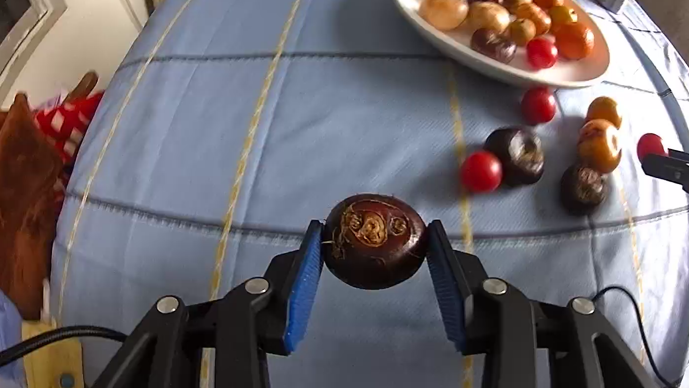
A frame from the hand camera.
The depth of the dark brown round fruit at pixel (x=375, y=249) is 10.6cm.
Edge to edge, the dark brown round fruit at pixel (x=375, y=249) spans 4.0cm.
